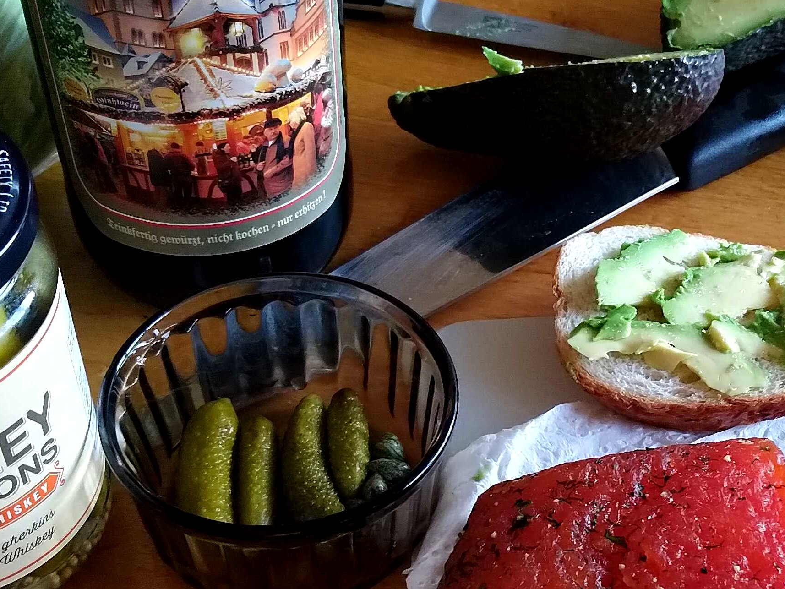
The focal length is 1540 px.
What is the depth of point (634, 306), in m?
0.428
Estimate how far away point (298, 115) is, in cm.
39.6
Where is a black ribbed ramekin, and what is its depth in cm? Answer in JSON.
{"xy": [254, 373], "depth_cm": 41.8}
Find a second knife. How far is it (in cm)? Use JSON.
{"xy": [628, 182], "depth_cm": 49.0}
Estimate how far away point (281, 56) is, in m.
0.382
